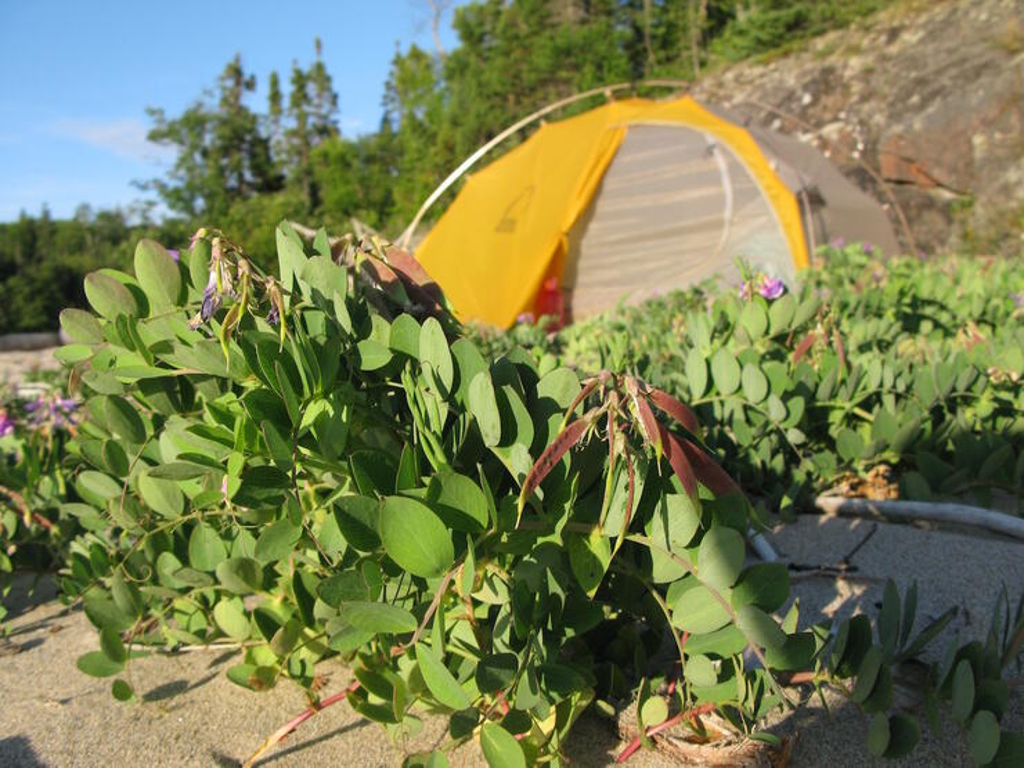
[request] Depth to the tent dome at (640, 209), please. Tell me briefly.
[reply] I'd estimate 5.12m.
